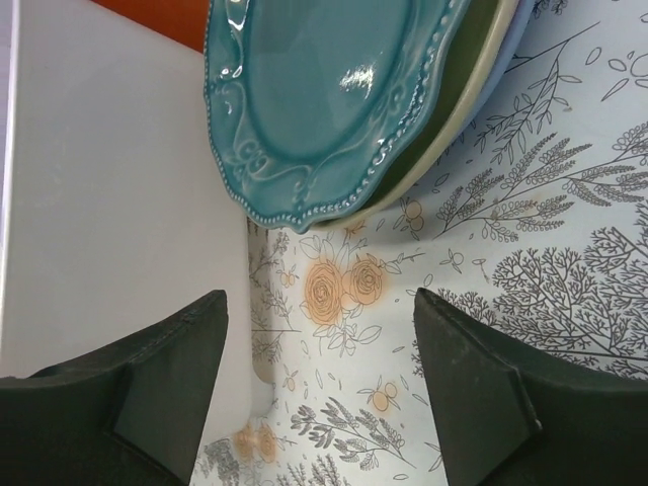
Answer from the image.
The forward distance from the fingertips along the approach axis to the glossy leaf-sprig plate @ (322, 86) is 9.6 centimetres.
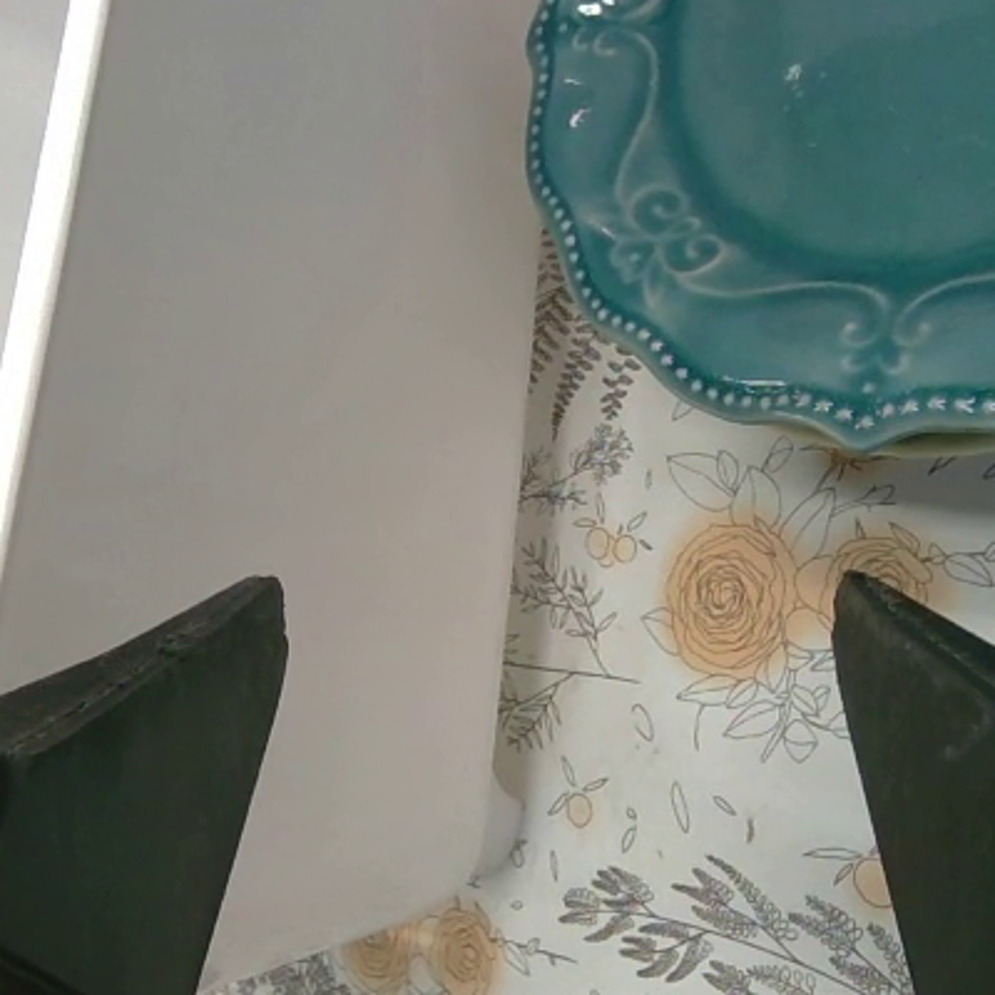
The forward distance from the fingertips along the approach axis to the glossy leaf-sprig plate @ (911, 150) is 9.2 centimetres.
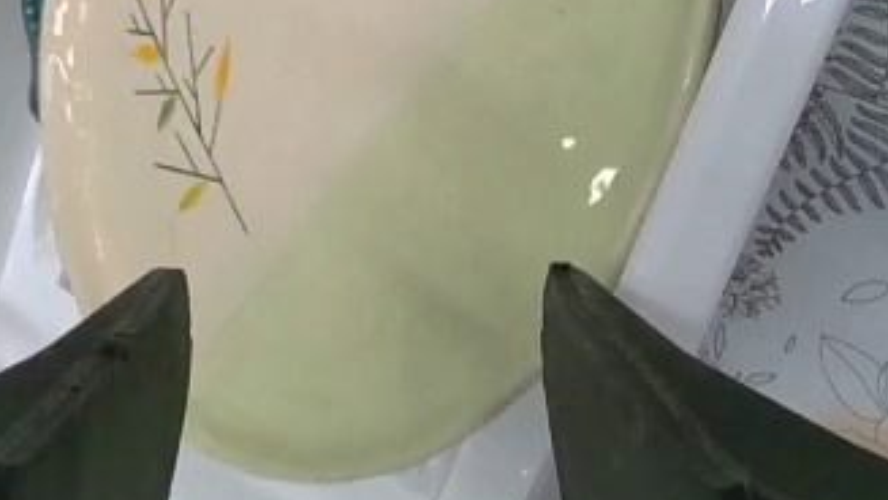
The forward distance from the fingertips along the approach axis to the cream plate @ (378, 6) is 7.8 centimetres.
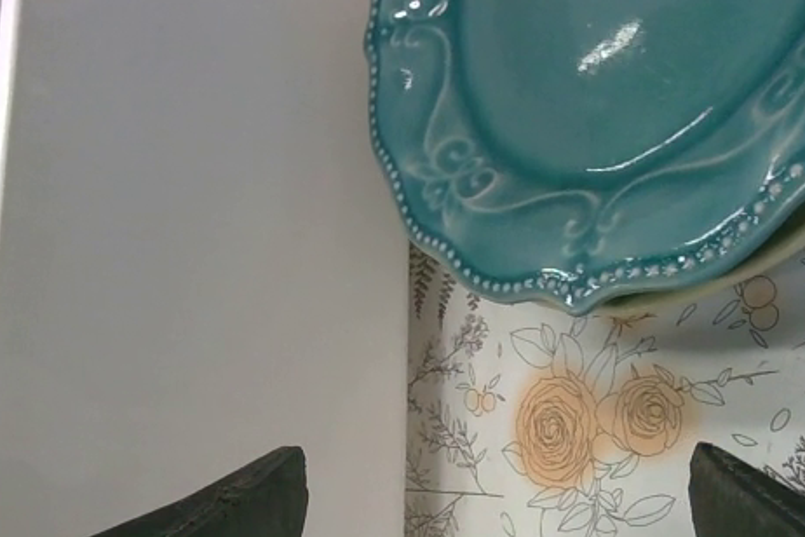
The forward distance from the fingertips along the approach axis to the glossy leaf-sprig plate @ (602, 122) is 8.5 centimetres.
